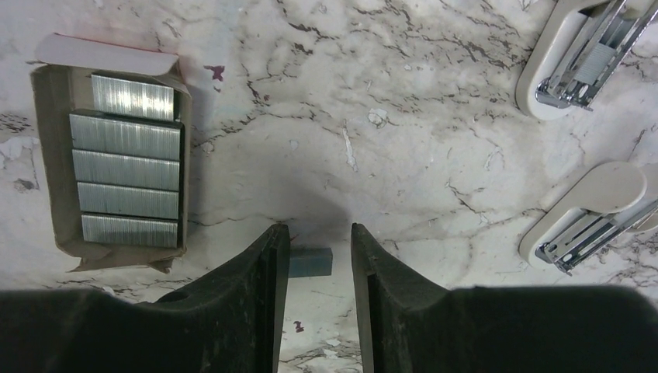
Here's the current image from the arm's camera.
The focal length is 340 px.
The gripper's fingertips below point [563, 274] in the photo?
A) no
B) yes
A) no

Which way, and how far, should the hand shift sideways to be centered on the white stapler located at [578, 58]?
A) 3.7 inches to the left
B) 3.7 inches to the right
B) 3.7 inches to the right

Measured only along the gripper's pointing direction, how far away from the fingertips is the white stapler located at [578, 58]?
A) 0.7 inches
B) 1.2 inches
B) 1.2 inches

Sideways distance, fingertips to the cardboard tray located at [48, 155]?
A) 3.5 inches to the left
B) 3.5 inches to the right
A) 3.5 inches to the left

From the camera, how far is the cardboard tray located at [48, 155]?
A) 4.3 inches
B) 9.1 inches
A) 4.3 inches

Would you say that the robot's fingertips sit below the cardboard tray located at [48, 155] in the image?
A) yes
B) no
A) yes

